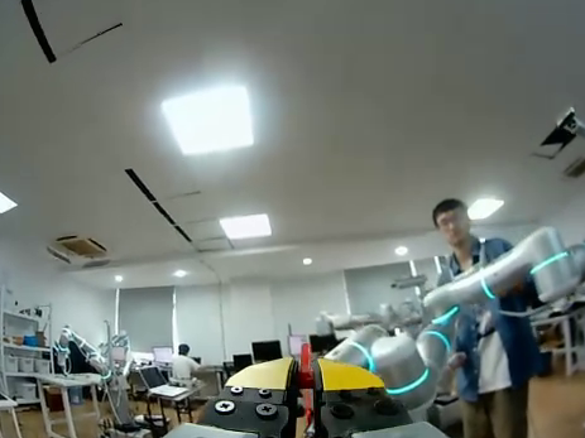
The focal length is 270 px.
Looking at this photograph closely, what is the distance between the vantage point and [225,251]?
397.6 centimetres

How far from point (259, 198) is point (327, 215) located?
986mm

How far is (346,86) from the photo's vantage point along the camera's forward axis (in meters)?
1.638

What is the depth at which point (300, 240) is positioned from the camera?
4058mm

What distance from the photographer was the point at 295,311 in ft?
16.231

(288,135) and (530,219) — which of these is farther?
(530,219)

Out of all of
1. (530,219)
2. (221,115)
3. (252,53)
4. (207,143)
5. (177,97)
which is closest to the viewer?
(252,53)

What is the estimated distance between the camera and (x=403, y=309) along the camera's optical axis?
2.282m

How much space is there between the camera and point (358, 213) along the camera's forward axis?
347.8cm

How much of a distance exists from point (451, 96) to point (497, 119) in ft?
2.156

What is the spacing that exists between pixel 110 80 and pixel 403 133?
2264mm

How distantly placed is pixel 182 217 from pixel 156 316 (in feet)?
11.271

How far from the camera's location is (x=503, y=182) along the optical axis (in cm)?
288.0

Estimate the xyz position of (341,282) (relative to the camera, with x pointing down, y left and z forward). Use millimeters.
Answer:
(1260, -983, 5187)

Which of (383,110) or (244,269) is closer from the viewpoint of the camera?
(383,110)

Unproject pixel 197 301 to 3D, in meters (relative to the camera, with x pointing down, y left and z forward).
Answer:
(1.676, 2.006, 5.173)

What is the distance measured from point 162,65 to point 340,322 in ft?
7.402

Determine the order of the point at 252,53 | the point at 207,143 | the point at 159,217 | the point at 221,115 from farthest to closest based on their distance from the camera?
the point at 159,217 → the point at 207,143 → the point at 221,115 → the point at 252,53

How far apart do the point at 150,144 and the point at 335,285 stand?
4.297 meters

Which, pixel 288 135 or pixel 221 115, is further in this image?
pixel 288 135

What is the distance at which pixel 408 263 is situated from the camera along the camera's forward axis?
5.321 m

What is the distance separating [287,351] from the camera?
461.8cm

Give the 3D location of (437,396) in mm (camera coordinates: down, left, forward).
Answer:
(1667, -1369, 1840)
